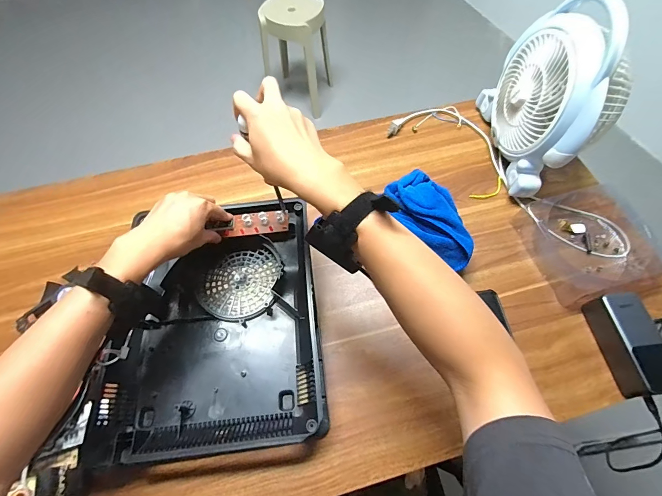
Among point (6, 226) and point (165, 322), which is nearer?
point (165, 322)

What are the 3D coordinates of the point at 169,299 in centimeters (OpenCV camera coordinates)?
(-23.9, 7.5, 50.6)

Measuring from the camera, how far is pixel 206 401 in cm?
44.4

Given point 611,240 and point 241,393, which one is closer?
point 241,393

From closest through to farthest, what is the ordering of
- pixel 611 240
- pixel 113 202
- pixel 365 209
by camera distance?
1. pixel 365 209
2. pixel 611 240
3. pixel 113 202

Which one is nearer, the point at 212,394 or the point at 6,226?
the point at 212,394

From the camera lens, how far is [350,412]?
449mm

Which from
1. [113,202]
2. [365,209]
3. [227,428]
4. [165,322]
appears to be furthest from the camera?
[113,202]

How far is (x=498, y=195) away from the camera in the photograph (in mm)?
607

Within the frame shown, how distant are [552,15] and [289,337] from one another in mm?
645

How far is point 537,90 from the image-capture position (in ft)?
1.72

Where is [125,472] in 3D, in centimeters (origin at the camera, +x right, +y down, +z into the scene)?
(-25.3, 27.5, 42.5)

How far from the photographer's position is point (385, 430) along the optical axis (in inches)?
17.30

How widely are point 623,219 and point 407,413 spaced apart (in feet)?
1.64

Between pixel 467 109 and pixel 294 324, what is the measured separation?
0.58 meters

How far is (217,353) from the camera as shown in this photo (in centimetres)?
47.3

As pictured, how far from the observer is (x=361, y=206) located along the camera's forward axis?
0.31m

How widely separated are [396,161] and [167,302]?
466 mm

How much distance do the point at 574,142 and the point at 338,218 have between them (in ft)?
1.34

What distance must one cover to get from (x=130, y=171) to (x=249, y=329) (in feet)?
1.34

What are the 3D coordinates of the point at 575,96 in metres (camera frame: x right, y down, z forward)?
(0.346, -0.215, 0.470)

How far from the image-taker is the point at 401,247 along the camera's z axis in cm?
30.6

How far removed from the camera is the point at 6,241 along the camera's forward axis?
584 millimetres
